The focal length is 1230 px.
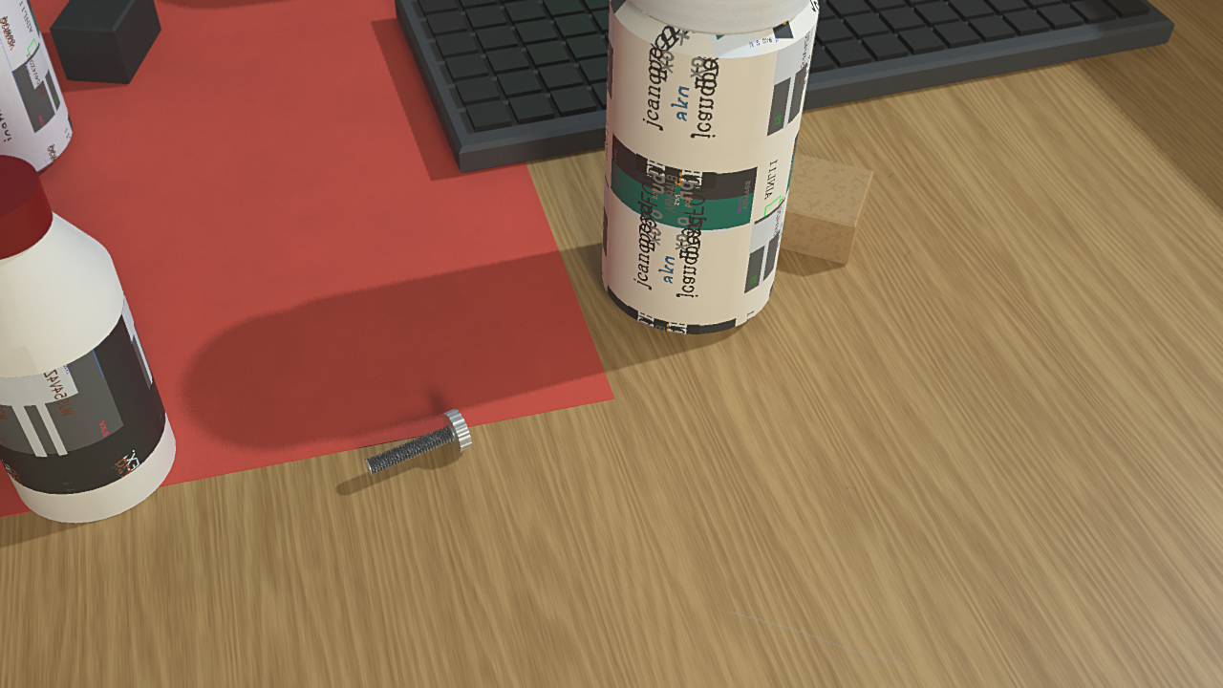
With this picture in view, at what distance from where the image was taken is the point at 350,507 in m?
0.401

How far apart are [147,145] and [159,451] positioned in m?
0.186

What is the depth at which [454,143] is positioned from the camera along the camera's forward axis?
20.46 inches

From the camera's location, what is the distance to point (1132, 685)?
0.364m

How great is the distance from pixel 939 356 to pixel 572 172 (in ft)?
0.570

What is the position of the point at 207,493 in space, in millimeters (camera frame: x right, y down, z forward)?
(-132, 49, 404)

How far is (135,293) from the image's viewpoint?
0.467 metres

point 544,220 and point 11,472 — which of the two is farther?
point 544,220

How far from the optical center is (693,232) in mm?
417

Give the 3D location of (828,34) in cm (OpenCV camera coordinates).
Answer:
(10.2, -14.5, 57.7)

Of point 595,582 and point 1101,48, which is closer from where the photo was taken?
point 595,582

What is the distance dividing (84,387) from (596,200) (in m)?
0.227

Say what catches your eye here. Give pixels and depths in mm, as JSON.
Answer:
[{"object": "bolt", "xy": [425, 443], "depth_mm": 409}]

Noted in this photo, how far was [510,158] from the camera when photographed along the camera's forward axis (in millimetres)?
524

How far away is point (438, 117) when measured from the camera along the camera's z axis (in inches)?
21.53

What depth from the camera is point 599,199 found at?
0.515 metres

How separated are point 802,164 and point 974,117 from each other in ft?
0.370

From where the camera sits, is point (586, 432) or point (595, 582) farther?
point (586, 432)
